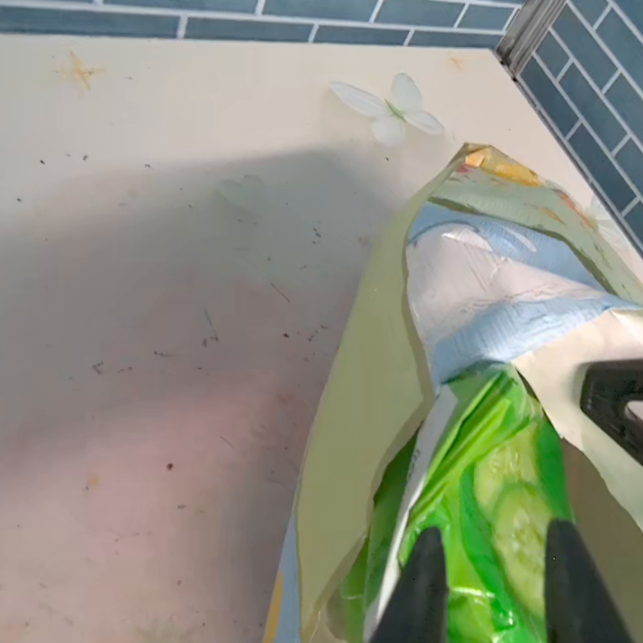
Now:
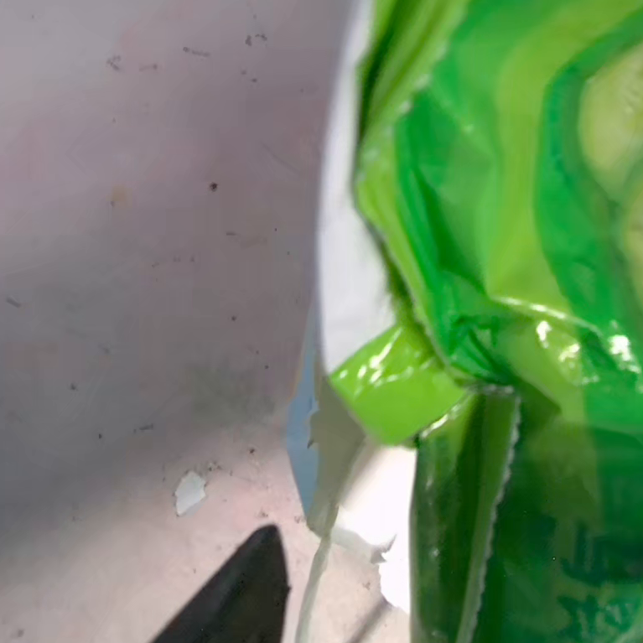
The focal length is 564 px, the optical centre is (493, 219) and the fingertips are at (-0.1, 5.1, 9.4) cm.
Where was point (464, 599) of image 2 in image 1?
out of view
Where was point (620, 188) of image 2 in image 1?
[492, 514]
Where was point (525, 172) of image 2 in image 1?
[456, 519]
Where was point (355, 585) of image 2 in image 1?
out of view
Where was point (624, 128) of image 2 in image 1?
[493, 480]
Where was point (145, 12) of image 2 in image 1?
[125, 325]
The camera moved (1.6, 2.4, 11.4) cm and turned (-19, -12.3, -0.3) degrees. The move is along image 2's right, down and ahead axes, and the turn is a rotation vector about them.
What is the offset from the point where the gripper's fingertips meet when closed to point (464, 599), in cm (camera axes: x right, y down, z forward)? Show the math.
Same point in image 1: out of view, so can't triangulate
Depth by eye ≈ 8.7 cm
Right of the camera ≈ -0.4 cm
Down from the camera ≈ 5.4 cm
From the fingertips = (right, down, depth) - fingertips = (-0.4, 5.4, 8.7) - (-0.1, 5.1, 9.4) = (-0.3, 0.3, -0.7) cm
Would the fingertips close on that exact spot? yes
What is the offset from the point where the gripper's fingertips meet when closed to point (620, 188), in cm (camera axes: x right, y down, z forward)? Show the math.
Same point in image 1: (492, 514)
Lens distortion: small, but non-square pixels can throw off triangulation
Depth by eye ≈ 8.4 cm
Right of the camera = (x - centre x) × depth / focal length = (620 - 493) × 8.4 / 564 = 1.9 cm
Down from the camera = (y - centre y) × depth / focal length = (188 - 219) × 8.4 / 564 = -0.5 cm
From the fingertips = (right, down, depth) - fingertips = (1.9, -0.5, 8.4) - (-0.1, 5.1, 9.4) = (2.0, -5.6, -1.0) cm
Would the fingertips close on that exact spot? no
